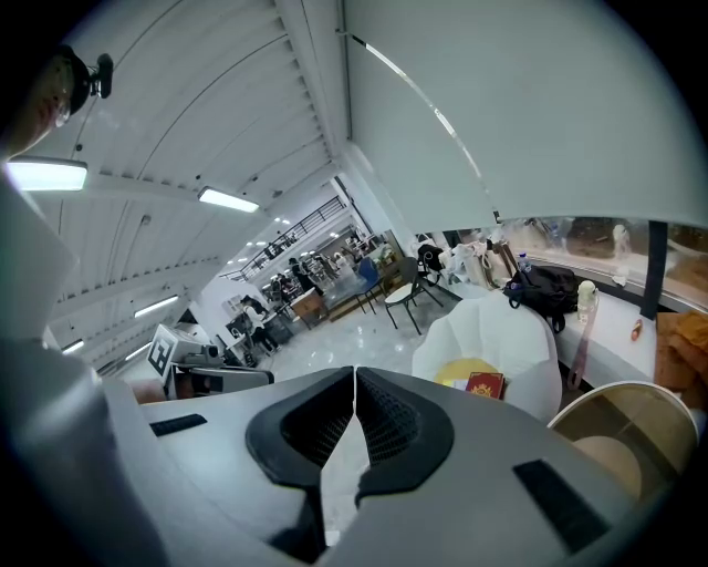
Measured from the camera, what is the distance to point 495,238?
3.029 ft

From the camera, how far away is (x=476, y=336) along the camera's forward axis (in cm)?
79.9

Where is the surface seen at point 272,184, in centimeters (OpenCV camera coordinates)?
(-154.3, -191.1, 261.2)

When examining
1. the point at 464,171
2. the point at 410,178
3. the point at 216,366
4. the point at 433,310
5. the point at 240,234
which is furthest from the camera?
the point at 240,234

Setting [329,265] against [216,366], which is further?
[329,265]

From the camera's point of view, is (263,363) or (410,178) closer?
(410,178)

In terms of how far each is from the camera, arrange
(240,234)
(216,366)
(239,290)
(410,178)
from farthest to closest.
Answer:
1. (239,290)
2. (240,234)
3. (410,178)
4. (216,366)

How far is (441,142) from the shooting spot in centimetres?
81.0

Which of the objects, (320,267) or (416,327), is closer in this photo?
(416,327)

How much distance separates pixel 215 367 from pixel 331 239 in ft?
13.69

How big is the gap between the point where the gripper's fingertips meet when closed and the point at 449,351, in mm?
1048

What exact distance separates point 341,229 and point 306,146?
2.12 metres

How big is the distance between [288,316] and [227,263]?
2165 mm

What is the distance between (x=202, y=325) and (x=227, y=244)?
8.413 ft

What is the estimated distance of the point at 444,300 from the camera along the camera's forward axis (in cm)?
182.5

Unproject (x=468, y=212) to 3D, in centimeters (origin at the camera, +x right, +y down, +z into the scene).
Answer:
(81.5, -55.6, 103.0)

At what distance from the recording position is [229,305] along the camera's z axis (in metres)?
4.14

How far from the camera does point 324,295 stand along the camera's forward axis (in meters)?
3.92

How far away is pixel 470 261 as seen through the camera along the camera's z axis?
3.305ft

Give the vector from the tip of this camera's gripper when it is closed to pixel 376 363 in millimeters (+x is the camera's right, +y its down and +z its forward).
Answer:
(212, 720, 1521)

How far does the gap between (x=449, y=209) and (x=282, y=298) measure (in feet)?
12.89

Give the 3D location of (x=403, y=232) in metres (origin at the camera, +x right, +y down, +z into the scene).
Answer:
(0.737, -0.889, 2.528)

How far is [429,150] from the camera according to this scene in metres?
0.96

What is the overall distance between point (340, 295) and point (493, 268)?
10.559 ft

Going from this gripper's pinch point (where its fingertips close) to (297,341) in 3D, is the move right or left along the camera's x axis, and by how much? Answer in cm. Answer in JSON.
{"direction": "left", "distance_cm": 133.3}

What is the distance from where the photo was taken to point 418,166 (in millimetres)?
1237

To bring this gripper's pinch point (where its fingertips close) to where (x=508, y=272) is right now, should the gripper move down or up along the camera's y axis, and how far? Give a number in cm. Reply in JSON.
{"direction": "up", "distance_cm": 15.0}
